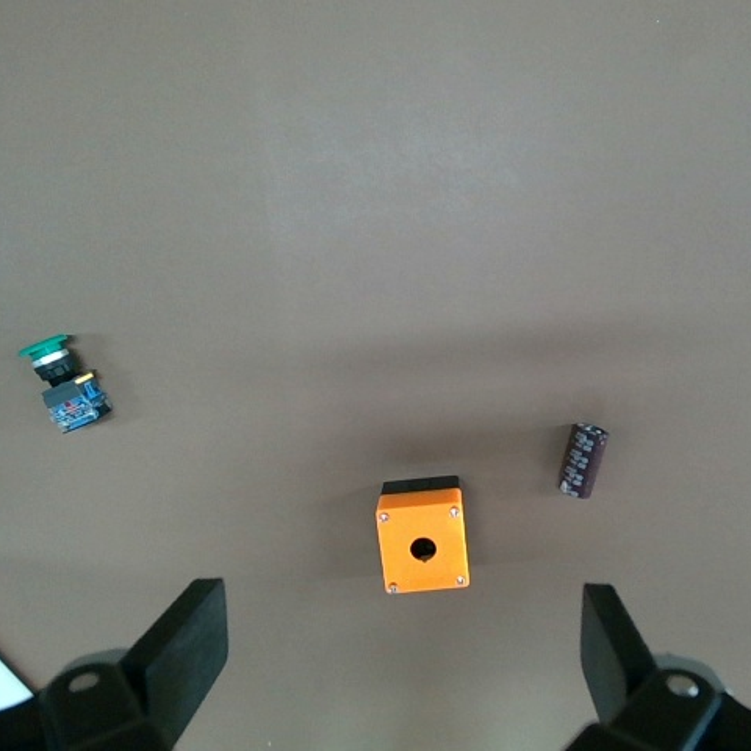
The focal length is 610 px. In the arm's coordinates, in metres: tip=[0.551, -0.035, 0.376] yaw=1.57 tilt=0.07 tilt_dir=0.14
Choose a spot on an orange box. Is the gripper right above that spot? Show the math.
Orange box: at (420, 512)
Spot straight below the gripper: (429, 366)
Offset right in the picture ≈ -0.009 m
Offset up in the picture ≈ -0.112 m
Picture right, in the arm's axes = (cos(yaw), sin(yaw)) = (cos(1.57), sin(1.57)) = (0.001, 1.000)
Picture up, in the arm's axes = (-sin(yaw), cos(yaw)) = (-1.000, 0.001)
Move = offset right * picture right + offset up * picture up = -0.009 * (0.001, 1.000) + (-0.112) * (-1.000, 0.001) = (0.112, -0.009) m
Goal = tip + move = (0.551, -0.035) + (0.112, -0.009) = (0.663, -0.044) m
Distance to move = sqrt(0.112^2 + (-0.009)^2) = 0.112 m
Lined up (within 0.02 m)? 0.112 >= 0.02, so no
